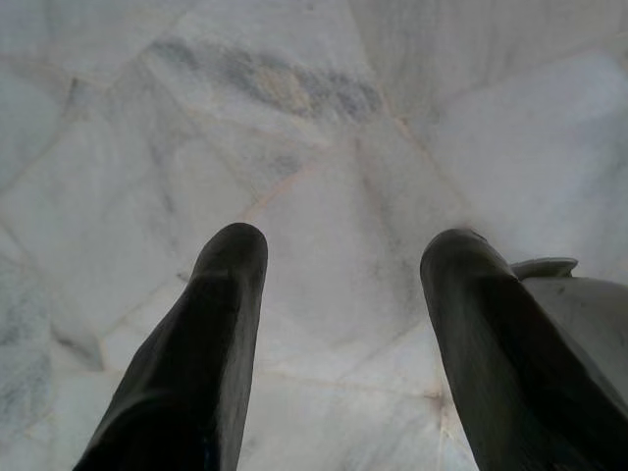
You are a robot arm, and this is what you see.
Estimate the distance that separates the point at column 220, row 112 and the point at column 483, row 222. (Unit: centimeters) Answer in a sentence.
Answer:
The estimated distance from the point at column 483, row 222 to the point at column 220, row 112 is 45.0 centimeters.
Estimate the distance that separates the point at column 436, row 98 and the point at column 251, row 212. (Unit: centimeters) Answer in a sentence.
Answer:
The estimated distance from the point at column 251, row 212 to the point at column 436, row 98 is 33.7 centimeters.
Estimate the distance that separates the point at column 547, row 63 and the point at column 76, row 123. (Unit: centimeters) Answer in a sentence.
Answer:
The estimated distance from the point at column 76, row 123 to the point at column 547, row 63 is 76.8 centimeters.
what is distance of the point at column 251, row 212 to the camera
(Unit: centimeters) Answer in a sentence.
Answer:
From the viewpoint of this photo, the point at column 251, row 212 is 65.0 centimeters away.
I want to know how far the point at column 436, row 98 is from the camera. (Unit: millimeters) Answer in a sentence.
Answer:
In camera coordinates, the point at column 436, row 98 has a depth of 603 millimeters.
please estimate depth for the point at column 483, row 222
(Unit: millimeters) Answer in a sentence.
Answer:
From the viewpoint of this photo, the point at column 483, row 222 is 605 millimeters away.
